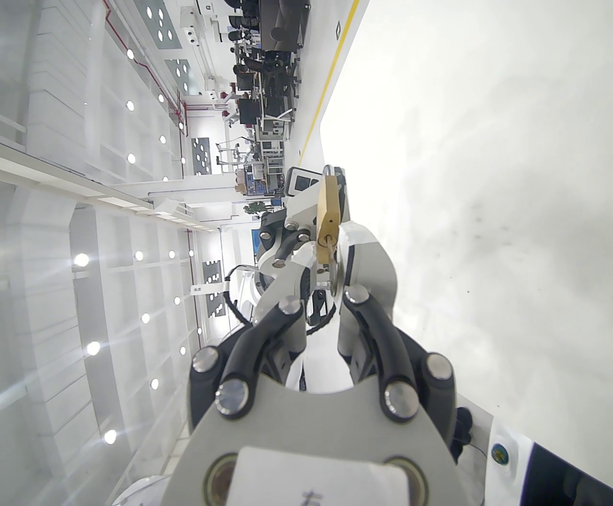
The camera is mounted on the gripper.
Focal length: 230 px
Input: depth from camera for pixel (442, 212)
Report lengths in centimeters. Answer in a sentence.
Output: Pixel (442, 212) sits 27.3cm from the camera.
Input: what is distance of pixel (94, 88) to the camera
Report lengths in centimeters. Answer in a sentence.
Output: Measured from the camera, pixel (94, 88) is 329.4cm away.
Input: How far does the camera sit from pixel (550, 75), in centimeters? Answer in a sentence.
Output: Relative to the camera, pixel (550, 75) sits at a depth of 15.1cm.
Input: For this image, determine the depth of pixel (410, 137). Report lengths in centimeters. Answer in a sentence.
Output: Pixel (410, 137) appears at a camera distance of 31.2cm.
